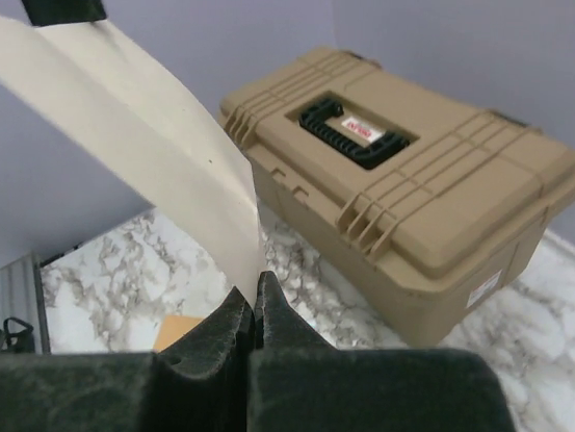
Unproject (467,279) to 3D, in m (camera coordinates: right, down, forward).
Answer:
(0.167, 0.059, 0.379)

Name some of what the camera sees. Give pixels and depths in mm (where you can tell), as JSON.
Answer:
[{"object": "letter", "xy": [150, 130]}, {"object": "case", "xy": [409, 182], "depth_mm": 421}]

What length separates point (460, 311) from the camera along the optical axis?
49.0 cm

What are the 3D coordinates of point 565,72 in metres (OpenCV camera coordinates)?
(0.321, -0.166, 0.479)

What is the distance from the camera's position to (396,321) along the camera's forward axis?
1.655ft

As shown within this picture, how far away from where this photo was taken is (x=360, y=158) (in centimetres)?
46.1

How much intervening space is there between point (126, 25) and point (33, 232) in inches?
16.96

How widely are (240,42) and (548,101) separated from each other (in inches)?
20.50

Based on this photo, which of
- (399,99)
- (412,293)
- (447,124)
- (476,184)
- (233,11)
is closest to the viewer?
(412,293)

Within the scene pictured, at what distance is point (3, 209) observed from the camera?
2.377ft

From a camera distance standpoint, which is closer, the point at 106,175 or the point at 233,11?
the point at 233,11

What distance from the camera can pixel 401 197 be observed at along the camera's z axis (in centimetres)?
40.5

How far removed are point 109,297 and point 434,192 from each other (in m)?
0.551

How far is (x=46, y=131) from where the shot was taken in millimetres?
689

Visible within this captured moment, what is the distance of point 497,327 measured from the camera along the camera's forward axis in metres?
0.521

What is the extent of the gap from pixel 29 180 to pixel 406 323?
26.70 inches

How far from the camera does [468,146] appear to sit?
1.444ft

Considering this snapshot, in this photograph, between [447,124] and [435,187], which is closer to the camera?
[435,187]
